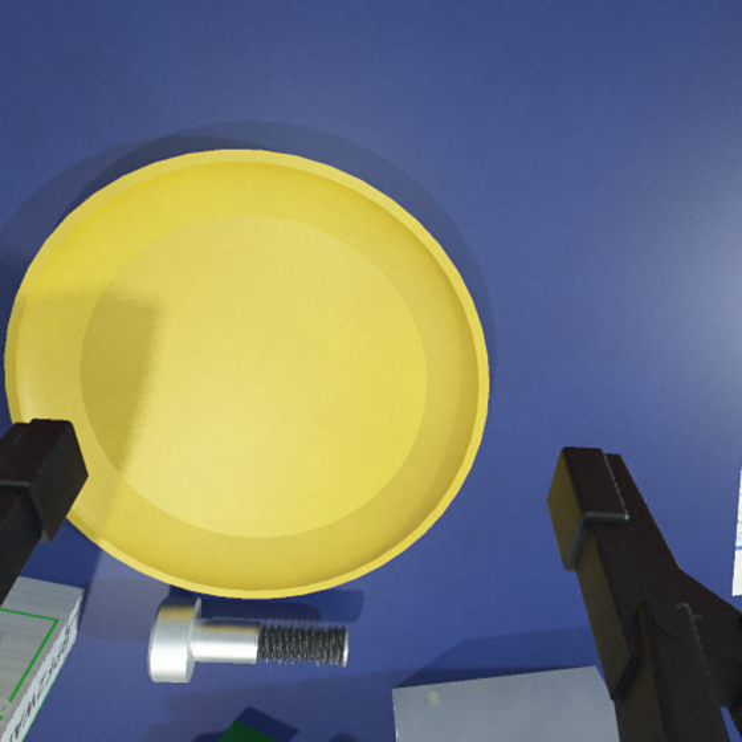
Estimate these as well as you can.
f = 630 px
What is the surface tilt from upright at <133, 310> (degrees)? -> 90
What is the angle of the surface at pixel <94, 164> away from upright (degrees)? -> 90
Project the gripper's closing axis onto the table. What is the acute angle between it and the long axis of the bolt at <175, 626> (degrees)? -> 3
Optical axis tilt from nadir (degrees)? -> 19
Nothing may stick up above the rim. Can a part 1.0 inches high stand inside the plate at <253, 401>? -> No.
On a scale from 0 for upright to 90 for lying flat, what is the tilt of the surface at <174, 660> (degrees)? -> 77
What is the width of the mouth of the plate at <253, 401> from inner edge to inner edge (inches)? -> 7.8
